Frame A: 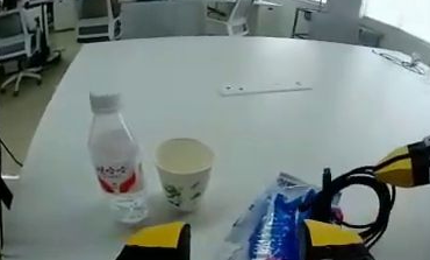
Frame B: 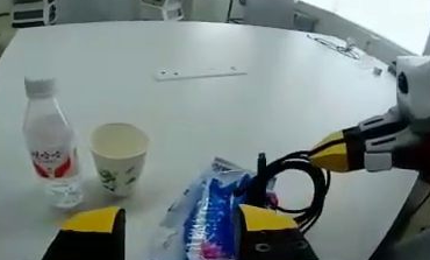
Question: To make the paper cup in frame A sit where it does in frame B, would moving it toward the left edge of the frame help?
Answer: Yes

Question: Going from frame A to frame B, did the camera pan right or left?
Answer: Right

